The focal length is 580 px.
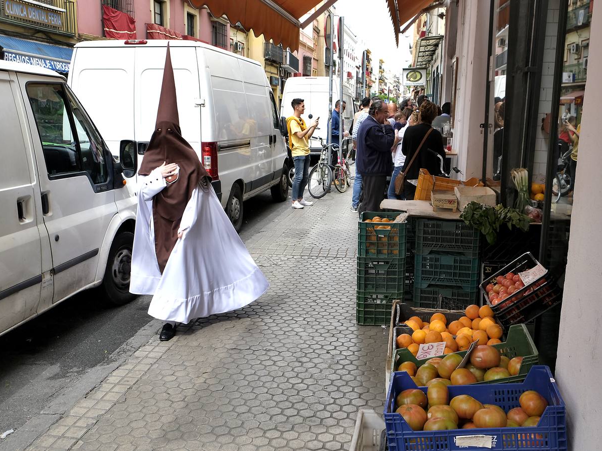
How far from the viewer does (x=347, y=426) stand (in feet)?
11.1

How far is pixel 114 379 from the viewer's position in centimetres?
409

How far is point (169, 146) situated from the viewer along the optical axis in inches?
183

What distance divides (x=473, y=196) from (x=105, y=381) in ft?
10.5

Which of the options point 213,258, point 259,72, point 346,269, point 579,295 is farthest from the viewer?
point 259,72

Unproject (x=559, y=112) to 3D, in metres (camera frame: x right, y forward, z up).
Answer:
(1.56, 3.51, 0.69)

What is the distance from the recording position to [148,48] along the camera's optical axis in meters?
7.39

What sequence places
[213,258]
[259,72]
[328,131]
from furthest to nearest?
[328,131] > [259,72] > [213,258]

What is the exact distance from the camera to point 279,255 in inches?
301

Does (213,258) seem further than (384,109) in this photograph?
No

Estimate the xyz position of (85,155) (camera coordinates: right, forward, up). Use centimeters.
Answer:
(-186, 501, 60)

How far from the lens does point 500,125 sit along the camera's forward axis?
6.08 meters

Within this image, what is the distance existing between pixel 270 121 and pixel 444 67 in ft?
25.2

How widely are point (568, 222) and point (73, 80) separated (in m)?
6.52

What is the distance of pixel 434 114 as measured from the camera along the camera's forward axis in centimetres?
725

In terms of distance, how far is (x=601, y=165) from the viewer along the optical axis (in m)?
2.24

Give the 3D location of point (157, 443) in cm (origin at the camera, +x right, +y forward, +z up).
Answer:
(-81, 325, -122)

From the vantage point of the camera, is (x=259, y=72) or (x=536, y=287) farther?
(x=259, y=72)

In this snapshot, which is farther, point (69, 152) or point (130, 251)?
point (130, 251)

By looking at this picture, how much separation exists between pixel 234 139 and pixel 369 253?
4.19m

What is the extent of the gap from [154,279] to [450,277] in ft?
8.19

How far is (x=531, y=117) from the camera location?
484 cm

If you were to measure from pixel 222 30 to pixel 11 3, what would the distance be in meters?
15.8
